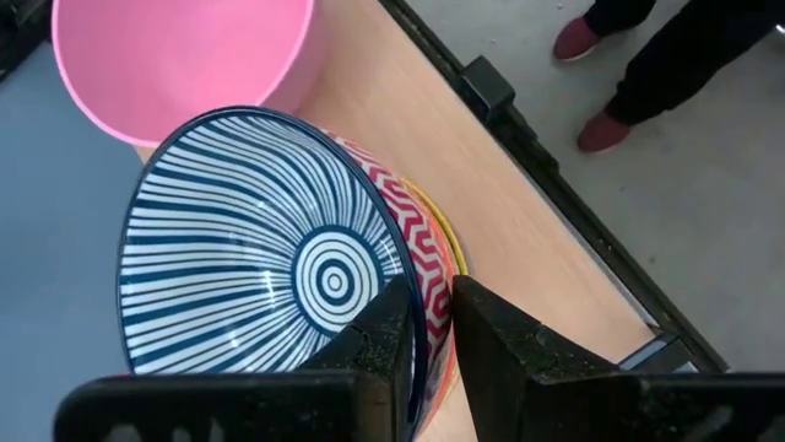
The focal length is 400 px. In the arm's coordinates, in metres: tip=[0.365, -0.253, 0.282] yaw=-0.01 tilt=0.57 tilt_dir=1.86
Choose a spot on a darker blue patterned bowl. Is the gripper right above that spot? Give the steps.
Darker blue patterned bowl: pixel (263, 246)
Where the gripper would land: (432, 294)
Error right in the image ≈ -0.070 m
Error up in the image ≈ 0.020 m
Image right, in the arm's axes = (cos(yaw), sin(yaw)) = (cos(-0.01), sin(-0.01)) = (1.000, -0.010)
Image up, in the arm's axes = (-sin(yaw), cos(yaw)) = (0.010, 1.000)
Move = error right × image right + error up × image up = -0.070 × (1.000, -0.010) + 0.020 × (0.010, 1.000) = (-0.070, 0.021) m
Target = tip + move = (0.365, -0.253) + (-0.070, 0.021) = (0.295, -0.232) m
Distance to move = √((-0.070)² + 0.021²) = 0.073 m
Lined up (within 0.02 m)? 0.073 ≥ 0.02, so no
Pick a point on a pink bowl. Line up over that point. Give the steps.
Pink bowl: pixel (164, 60)
Where the gripper would land: (432, 294)
Error right in the image ≈ -0.173 m
Error up in the image ≈ 0.146 m
Image right, in the arm's axes = (cos(yaw), sin(yaw)) = (cos(-0.01), sin(-0.01)) = (1.000, -0.010)
Image up, in the arm's axes = (-sin(yaw), cos(yaw)) = (0.010, 1.000)
Move = error right × image right + error up × image up = -0.173 × (1.000, -0.010) + 0.146 × (0.010, 1.000) = (-0.172, 0.148) m
Target = tip + move = (0.365, -0.253) + (-0.172, 0.148) = (0.193, -0.105) m
Distance to move = √((-0.172)² + 0.148²) = 0.227 m
Lined up before moving (within 0.02 m)? 0.227 ≥ 0.02, so no
